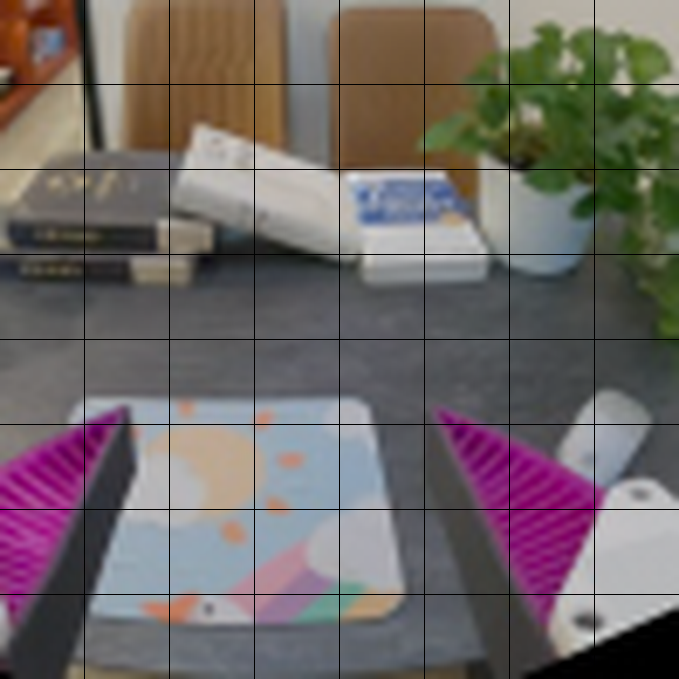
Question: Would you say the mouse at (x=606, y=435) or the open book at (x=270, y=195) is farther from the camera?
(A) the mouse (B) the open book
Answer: (B)

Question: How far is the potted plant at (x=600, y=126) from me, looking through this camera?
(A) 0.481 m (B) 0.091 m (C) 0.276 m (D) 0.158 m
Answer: (A)

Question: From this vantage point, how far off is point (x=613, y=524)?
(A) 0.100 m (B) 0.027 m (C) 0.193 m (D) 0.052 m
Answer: (A)

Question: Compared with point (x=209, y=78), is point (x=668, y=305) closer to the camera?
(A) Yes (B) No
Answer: (A)

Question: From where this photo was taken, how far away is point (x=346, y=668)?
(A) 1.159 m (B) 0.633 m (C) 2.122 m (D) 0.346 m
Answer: (D)

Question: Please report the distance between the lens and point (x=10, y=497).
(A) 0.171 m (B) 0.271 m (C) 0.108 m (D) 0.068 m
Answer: (C)

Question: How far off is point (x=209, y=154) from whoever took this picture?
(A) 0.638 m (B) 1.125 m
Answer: (A)

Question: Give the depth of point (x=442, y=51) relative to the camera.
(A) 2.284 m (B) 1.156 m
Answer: (B)

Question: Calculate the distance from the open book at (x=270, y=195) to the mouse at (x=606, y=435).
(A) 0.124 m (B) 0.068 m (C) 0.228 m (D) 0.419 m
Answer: (D)

